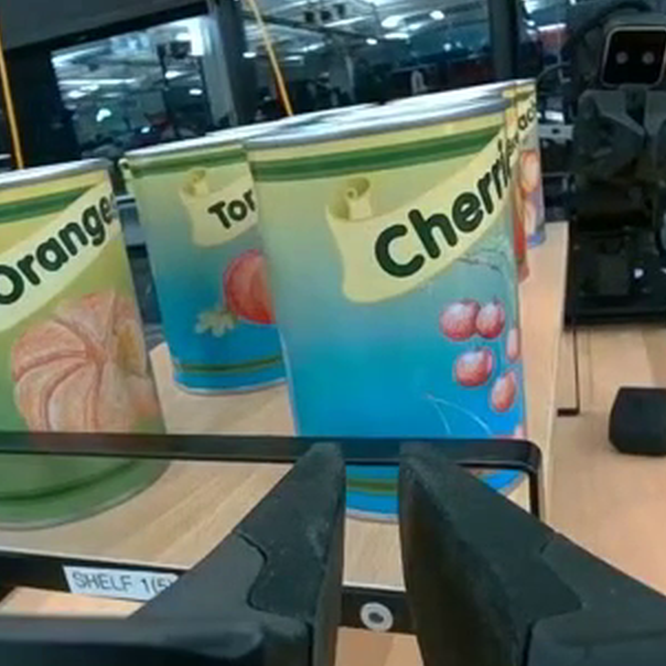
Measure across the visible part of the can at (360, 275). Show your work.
Actual size ≈ 6.0 cm
Edges: (270, 280), (514, 268)
Apparent size = √((514 - 270)² + (280 - 268)²) = 244 px
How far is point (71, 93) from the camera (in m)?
3.59
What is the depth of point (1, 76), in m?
3.39
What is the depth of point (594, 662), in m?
0.05
